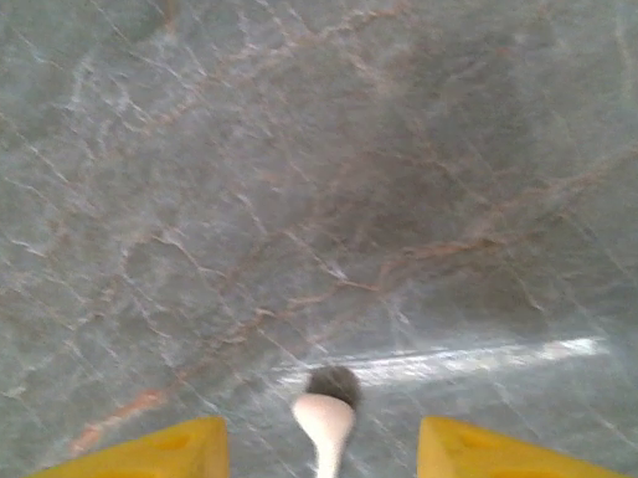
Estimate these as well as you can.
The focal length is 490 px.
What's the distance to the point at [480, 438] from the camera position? 8 cm
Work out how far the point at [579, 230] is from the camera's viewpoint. 10 cm
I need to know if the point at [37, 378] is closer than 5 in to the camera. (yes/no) No
